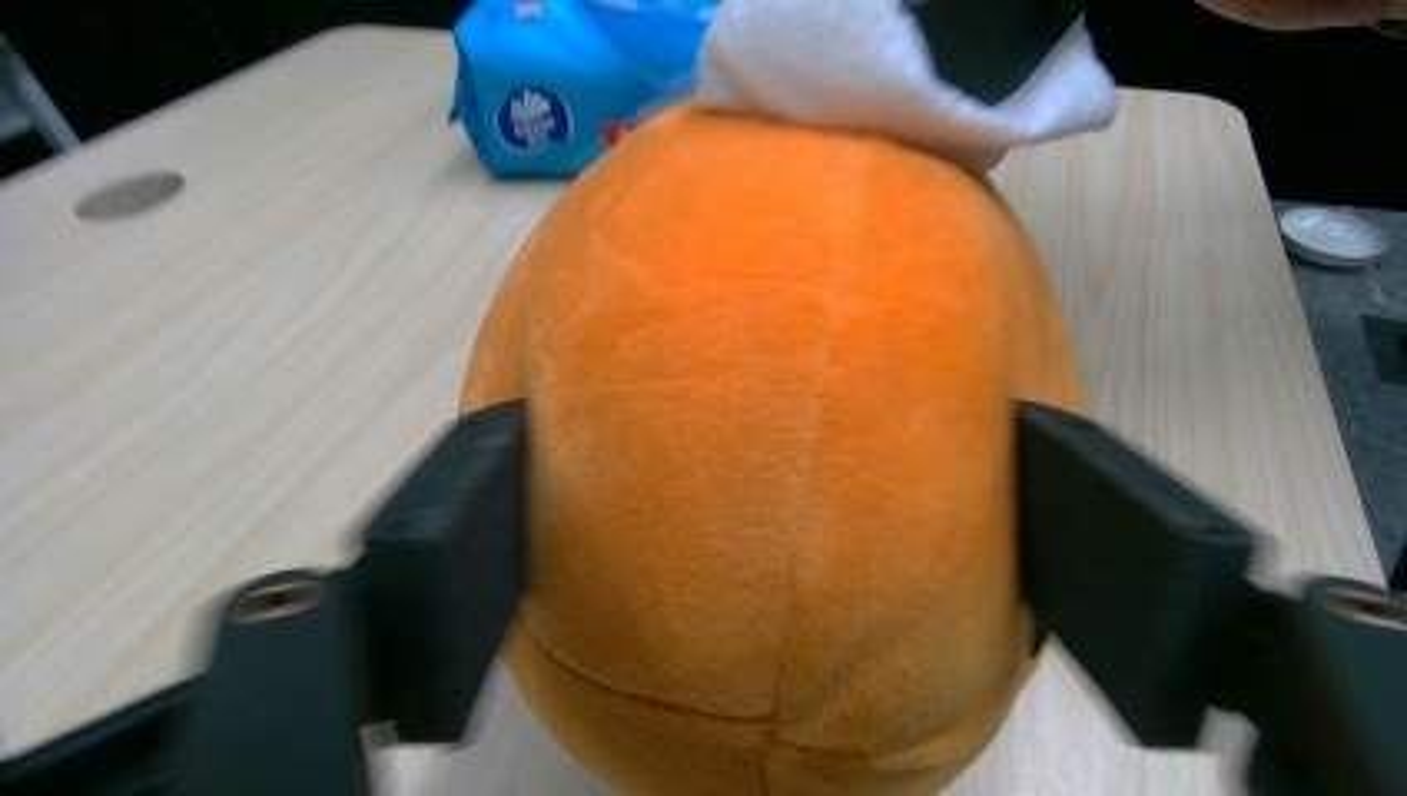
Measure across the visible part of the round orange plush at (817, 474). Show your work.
Physical size ~ 5.7 cm
Opposite edges: (531, 427), (1012, 507)
Size in pixels = sqrt((1012 - 531)**2 + (507 - 427)**2) = 488 px
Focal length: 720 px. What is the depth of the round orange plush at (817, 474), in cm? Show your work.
Depth = focal length * physical size / size in pixels = 720 * 5.7 / 488 = 8.4 cm
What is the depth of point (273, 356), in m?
0.264
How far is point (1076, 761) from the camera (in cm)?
15.2
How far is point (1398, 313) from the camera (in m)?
1.197
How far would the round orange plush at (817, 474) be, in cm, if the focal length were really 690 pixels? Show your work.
Depth = focal length * physical size / size in pixels = 690 * 5.7 / 488 = 8.1 cm
